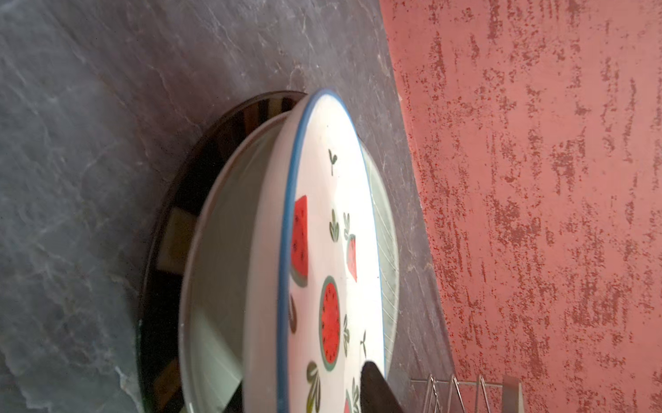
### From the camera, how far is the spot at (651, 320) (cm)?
approx. 40 centimetres

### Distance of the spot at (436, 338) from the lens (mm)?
approx. 480 millimetres

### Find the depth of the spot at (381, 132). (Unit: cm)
approx. 34 centimetres

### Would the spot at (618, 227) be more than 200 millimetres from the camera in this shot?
yes

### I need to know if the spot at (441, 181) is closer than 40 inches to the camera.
yes

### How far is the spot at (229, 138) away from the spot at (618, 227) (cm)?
approx. 46 centimetres

